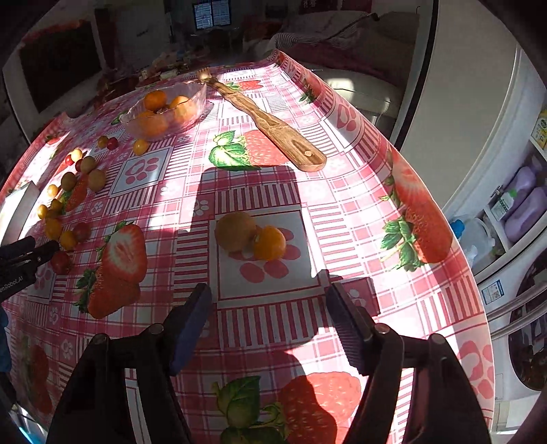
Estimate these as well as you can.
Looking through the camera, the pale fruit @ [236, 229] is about 13.4 cm away.
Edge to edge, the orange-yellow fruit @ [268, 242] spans 2.0 cm.
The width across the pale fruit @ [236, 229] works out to 2.8 cm.
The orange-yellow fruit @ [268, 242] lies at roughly 12.6 cm from the camera.
